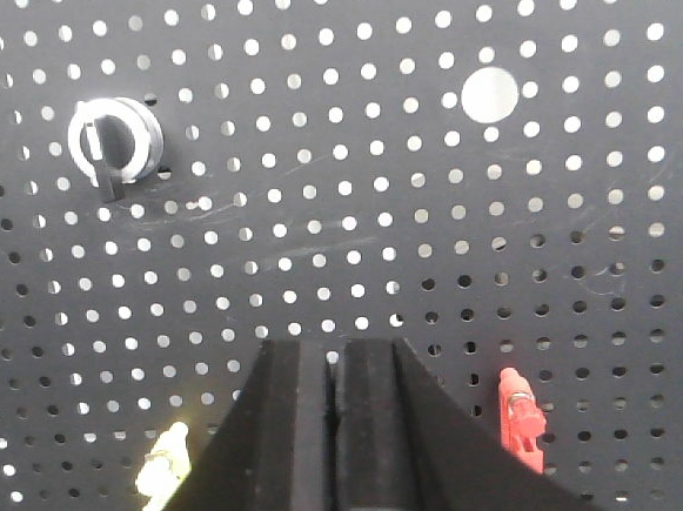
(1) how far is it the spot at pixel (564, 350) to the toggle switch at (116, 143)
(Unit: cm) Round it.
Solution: 22
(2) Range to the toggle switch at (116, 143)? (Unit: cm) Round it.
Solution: 25
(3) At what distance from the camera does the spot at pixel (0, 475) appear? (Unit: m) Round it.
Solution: 0.31
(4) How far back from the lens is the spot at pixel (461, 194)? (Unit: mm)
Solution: 252
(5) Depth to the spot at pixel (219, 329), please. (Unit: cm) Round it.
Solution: 28
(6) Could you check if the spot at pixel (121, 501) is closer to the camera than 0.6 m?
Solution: yes
